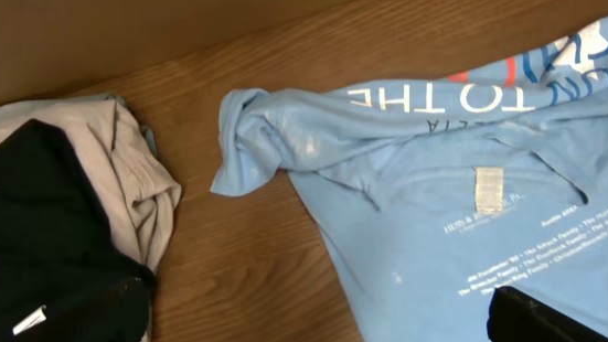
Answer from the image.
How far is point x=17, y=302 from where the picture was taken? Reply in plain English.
Measured from the camera, point x=17, y=302 is 0.276 meters away.
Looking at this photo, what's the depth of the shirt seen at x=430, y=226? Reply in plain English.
The estimated depth of the shirt seen at x=430, y=226 from the camera is 0.363 meters.
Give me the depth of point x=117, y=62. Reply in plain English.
The z-distance from the camera to point x=117, y=62 is 0.394 meters.
